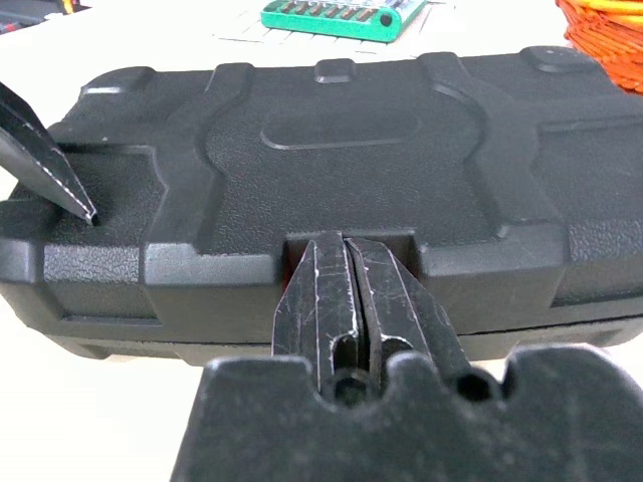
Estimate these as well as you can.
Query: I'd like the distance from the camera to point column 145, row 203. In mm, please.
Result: Somewhere near 114 mm.
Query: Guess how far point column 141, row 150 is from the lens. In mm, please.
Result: It's about 132 mm away.
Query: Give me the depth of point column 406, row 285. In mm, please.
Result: It's about 74 mm away.
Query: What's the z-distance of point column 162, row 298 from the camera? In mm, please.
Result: 108 mm.
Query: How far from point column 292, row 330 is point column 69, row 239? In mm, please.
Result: Close to 85 mm.
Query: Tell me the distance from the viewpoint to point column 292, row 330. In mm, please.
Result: I'd estimate 63 mm.
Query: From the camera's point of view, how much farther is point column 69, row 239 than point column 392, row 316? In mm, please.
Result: Roughly 49 mm.
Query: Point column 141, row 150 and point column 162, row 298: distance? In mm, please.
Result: I get 54 mm.
